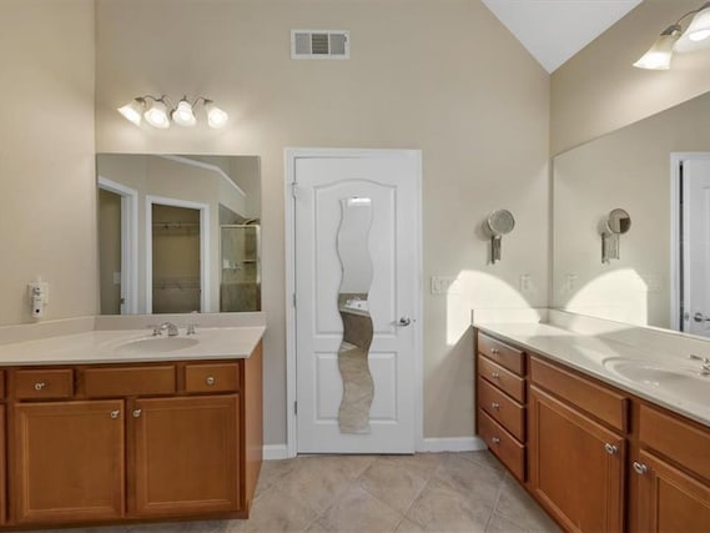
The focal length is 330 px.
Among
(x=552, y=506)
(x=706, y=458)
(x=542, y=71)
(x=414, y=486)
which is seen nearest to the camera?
(x=706, y=458)

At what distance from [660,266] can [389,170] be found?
158cm

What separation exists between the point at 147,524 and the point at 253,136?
7.67 ft

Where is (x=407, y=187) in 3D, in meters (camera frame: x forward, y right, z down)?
(2.32, 0.36, -0.55)

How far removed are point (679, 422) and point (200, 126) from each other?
2780 mm

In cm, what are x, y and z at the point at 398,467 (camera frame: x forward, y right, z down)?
(216, 28, 132)

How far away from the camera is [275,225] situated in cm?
224

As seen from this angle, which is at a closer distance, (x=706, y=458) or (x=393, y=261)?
(x=706, y=458)

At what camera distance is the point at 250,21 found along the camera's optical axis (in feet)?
7.22

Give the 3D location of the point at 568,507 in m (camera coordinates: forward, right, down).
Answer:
(1.55, 0.98, 1.11)

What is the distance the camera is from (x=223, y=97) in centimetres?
220

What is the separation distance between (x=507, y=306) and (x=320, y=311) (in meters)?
1.36

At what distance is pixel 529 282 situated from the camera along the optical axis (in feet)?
8.01

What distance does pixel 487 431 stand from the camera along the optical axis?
88.5 inches

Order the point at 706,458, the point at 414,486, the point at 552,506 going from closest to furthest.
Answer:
1. the point at 706,458
2. the point at 552,506
3. the point at 414,486

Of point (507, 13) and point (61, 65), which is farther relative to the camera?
point (507, 13)

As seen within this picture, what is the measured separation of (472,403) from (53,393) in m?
2.48

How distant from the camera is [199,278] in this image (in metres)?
2.18

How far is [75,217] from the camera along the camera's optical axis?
1.98m

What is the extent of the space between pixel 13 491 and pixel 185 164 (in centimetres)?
194

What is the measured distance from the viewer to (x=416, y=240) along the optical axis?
7.68ft

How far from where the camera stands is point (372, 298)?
2.32 metres

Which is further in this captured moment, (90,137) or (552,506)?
(90,137)
